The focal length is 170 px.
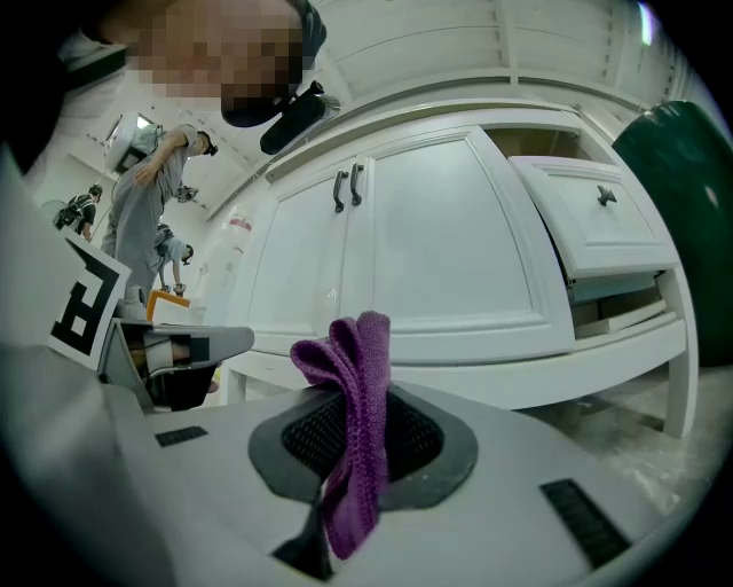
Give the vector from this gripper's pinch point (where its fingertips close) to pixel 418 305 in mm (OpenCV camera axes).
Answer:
(69, -39, 101)

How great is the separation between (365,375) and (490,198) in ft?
0.931

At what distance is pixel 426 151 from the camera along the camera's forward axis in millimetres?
279

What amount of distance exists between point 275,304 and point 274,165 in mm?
502

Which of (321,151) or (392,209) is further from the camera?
(321,151)

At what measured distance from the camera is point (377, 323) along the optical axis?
10.2cm

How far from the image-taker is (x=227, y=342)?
0.135 metres

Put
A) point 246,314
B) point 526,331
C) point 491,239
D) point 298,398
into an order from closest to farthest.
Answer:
1. point 298,398
2. point 526,331
3. point 491,239
4. point 246,314

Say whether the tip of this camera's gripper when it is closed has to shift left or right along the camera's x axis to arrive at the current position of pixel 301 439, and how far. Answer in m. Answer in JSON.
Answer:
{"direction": "left", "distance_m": 0.021}

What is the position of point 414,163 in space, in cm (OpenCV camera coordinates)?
(8.9, -25.1, 28.1)

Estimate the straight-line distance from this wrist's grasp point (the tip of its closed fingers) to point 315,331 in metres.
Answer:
0.158

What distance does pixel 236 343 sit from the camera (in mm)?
146

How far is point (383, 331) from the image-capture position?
0.102 m

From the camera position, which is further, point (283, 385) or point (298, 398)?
point (283, 385)

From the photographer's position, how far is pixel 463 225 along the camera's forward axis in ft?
0.697

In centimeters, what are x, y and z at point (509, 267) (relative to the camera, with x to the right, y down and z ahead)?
(17.1, -3.2, 17.4)

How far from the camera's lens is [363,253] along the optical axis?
25.6 centimetres

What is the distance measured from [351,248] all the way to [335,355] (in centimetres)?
20.6

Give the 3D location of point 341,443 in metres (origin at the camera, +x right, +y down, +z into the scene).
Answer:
(-0.015, 0.087, 0.082)

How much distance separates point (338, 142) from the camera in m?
0.396

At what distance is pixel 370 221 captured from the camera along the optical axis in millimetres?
271

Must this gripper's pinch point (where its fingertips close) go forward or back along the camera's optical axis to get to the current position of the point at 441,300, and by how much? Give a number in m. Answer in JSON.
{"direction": "forward", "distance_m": 0.092}

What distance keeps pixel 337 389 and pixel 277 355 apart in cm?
22.6

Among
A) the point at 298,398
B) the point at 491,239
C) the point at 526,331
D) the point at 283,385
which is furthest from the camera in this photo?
the point at 283,385

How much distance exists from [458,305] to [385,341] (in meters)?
0.130

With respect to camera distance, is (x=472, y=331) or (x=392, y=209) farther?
(x=392, y=209)

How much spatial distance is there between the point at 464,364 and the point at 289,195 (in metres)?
0.538
